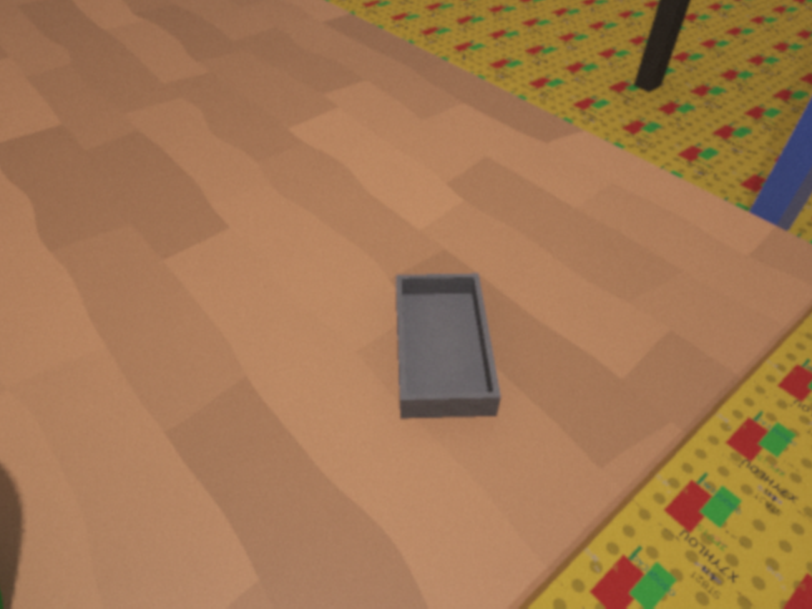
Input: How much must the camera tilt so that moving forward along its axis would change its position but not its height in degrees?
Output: 47 deg.
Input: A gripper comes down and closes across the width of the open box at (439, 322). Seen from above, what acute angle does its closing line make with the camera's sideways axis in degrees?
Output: 3 deg.
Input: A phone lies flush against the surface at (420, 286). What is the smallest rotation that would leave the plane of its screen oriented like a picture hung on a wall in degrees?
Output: 4 deg.
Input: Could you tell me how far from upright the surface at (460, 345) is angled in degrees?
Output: 90 deg.
